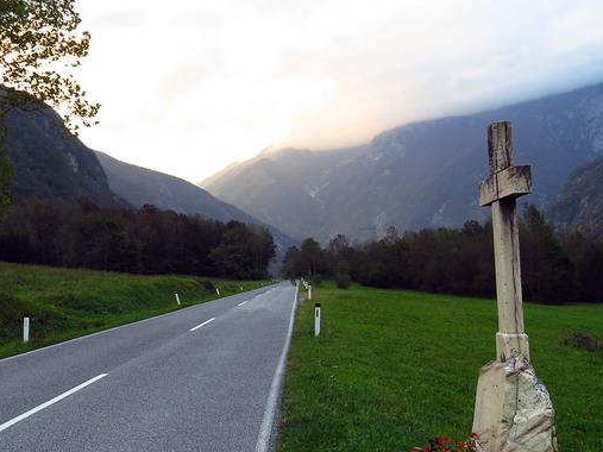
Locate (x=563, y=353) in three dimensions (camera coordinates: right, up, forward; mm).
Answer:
(9443, -4720, 20200)

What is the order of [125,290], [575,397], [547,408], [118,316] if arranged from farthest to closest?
1. [125,290]
2. [118,316]
3. [575,397]
4. [547,408]

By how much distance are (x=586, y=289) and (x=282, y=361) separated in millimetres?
71855

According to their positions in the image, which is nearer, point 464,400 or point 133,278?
point 464,400

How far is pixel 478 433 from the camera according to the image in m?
5.17

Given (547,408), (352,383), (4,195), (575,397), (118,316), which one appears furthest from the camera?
(118,316)

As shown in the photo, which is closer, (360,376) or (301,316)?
(360,376)

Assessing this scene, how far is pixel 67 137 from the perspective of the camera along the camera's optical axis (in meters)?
20.2

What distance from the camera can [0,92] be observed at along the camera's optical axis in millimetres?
19598

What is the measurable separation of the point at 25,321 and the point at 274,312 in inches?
550

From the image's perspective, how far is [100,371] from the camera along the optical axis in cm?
1030

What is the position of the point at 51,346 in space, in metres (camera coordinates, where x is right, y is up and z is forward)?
(-7.37, -3.58, 14.31)

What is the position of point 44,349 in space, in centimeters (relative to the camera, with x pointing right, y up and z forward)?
(-734, -353, 1382)

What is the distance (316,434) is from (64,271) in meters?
41.6

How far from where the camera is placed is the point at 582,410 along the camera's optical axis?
11345 millimetres

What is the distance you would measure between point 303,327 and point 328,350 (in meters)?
5.76

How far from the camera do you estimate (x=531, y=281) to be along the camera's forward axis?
228 feet

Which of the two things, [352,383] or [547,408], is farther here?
[352,383]

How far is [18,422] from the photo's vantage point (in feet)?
21.5

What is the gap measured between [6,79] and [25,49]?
140cm

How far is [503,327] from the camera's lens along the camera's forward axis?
5.18 metres

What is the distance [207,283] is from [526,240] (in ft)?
140

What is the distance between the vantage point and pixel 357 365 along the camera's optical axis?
40.9 ft
